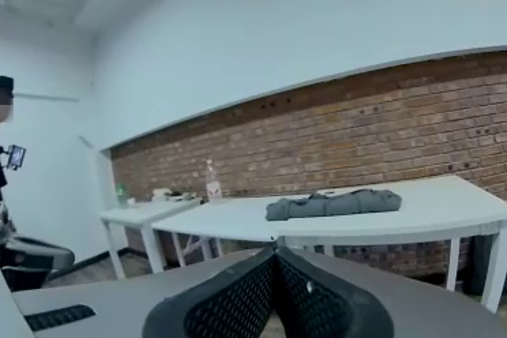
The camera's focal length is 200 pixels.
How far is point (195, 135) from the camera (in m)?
1.694
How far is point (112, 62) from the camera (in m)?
2.051
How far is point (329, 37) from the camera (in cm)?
109.7
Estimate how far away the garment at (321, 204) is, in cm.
80.4
